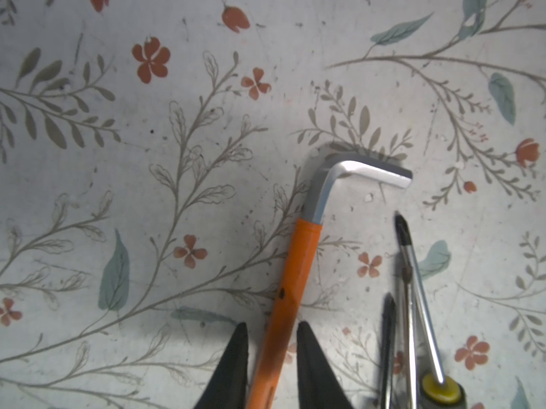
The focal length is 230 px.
Operator: How far into the scene is the screwdrivers located at <441, 389>, counting from the camera (meters)? Digits only.
Robot: 0.103
Operator: The screwdrivers located at <441, 389> and the tabletop located at <86, 178>: distance (meters)? Digits only.
Robot: 0.181
Operator: Does the gap between the lens and the orange-sleeved hex key located at <297, 270> exceed 0.13 m? Write 1 for yes and 0 for no.
Robot: 0
Operator: Depth reading at the tabletop located at <86, 178> (meters)? Digits only.
Robot: 0.101
Operator: Is the gap between the camera and the point at <457, 332> smaller than 0.24 m? Write 1 for yes and 0 for no.
Robot: 1
Operator: Range to the point at <252, 390> (meters)? Digits only.
Robot: 0.105
Operator: What's the distance between the point at <252, 390> and the orange-sleeved hex key located at <297, 270> (meters)? Digits only.
Robot: 0.057
